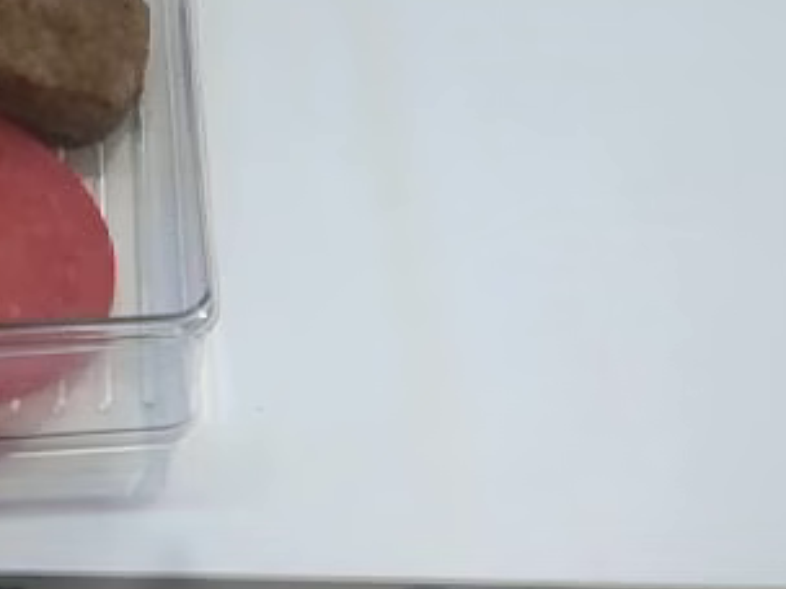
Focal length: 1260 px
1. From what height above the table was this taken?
It's 26.3 centimeters up.
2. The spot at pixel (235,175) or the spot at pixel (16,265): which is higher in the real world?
The spot at pixel (16,265) is higher.
